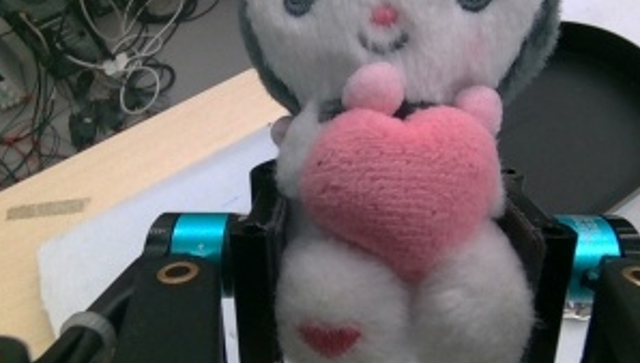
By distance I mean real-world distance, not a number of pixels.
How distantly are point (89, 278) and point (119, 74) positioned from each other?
115.0cm

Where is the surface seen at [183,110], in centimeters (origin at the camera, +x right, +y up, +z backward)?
(-12.2, 6.4, -41.9)

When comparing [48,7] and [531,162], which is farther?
[48,7]

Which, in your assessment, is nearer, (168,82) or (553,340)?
(553,340)

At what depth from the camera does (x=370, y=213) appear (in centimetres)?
5.4

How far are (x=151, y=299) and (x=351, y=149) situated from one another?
0.035 meters

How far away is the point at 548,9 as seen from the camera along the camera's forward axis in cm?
6.4

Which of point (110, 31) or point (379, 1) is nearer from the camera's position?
point (379, 1)

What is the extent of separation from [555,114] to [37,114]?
1362 millimetres

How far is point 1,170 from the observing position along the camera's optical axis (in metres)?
1.222

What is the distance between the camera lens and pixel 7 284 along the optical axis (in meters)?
0.345

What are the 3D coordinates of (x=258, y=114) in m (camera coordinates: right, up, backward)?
(-0.052, 0.058, -0.403)

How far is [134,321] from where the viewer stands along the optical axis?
0.198 feet

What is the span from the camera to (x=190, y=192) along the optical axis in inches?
13.77

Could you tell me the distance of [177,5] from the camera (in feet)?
4.870

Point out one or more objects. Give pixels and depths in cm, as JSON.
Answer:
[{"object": "tray", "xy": [593, 129], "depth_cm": 33.6}, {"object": "pink heart", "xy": [398, 181], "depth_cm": 5.4}]

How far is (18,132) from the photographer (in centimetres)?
128.2
